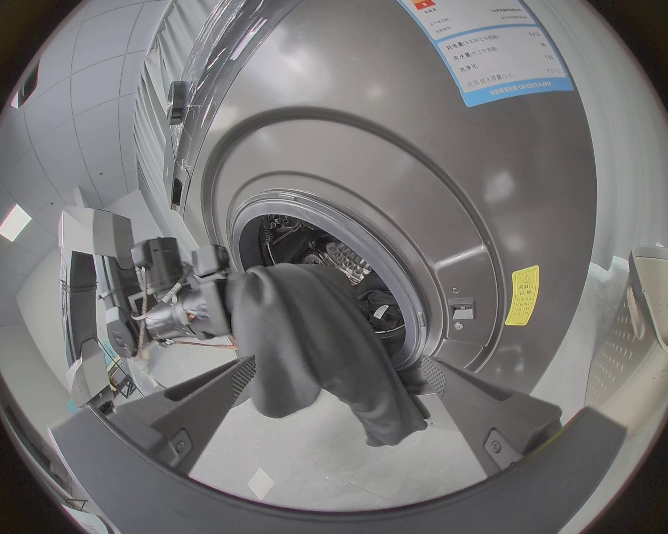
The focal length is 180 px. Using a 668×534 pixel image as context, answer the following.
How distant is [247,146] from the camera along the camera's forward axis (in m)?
0.14

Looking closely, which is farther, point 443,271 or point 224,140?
point 224,140

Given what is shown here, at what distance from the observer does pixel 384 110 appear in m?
0.08

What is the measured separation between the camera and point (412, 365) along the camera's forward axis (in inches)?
8.51

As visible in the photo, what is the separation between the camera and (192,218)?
0.31 meters

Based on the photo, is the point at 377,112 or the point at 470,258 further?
the point at 470,258

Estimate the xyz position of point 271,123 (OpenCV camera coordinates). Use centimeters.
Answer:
(-4.9, -11.3, 11.4)

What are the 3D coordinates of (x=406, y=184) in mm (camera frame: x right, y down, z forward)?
(45, -51, 102)

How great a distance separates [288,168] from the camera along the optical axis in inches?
5.54

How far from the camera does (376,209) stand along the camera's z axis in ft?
0.41

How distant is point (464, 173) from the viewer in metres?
0.08

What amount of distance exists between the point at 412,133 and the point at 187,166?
301mm

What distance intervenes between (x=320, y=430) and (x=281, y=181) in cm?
70.5

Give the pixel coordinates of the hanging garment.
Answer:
[312,333]

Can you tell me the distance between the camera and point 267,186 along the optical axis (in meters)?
0.17

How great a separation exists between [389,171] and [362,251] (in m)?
0.07

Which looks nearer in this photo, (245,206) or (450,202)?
(450,202)

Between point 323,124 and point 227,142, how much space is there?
0.383 feet
